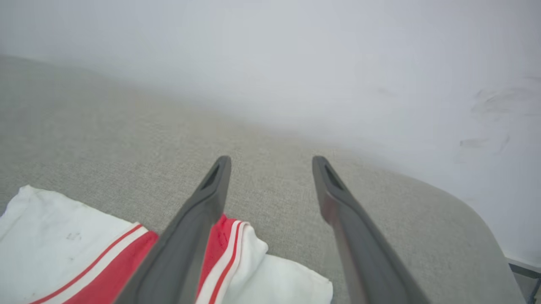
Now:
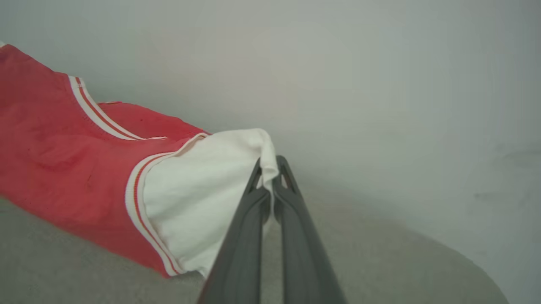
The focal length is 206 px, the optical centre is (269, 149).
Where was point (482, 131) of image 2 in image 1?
[492, 76]
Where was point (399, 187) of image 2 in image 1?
[411, 140]
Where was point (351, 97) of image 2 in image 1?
[363, 51]
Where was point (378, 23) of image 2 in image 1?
out of view
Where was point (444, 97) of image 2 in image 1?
[454, 44]
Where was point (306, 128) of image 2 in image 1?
[321, 87]
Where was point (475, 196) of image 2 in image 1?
[486, 143]
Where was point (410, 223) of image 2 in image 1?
[423, 176]
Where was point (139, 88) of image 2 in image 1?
[163, 61]
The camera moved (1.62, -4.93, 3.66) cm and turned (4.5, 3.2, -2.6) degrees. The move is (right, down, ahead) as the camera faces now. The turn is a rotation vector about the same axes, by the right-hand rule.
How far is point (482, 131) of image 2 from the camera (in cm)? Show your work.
Same point in image 1: (492, 76)
Lens distortion: too large to triangulate
Depth by eye ≈ 30.8 cm
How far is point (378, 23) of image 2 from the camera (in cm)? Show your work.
Same point in image 1: out of view, so can't triangulate
Depth by eye ≈ 27.6 cm
